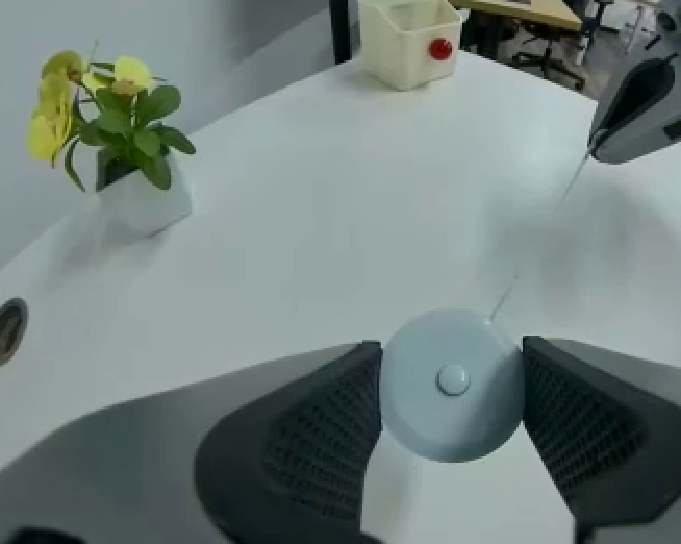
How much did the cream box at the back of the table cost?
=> Can't tell the price from the photo.
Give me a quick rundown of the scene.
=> A gripper holds a round pale blue-grey object with a button in the middle, above a white table. A thin strip runs from it toward another gripper at the upper right. A potted plant with yellow flowers and a cream box with a red knob sit farther back.
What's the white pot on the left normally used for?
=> Holding a plant
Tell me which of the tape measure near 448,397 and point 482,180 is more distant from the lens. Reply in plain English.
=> Comparing the tape measure near 448,397 with point 482,180, the object at greater depth is point 482,180.
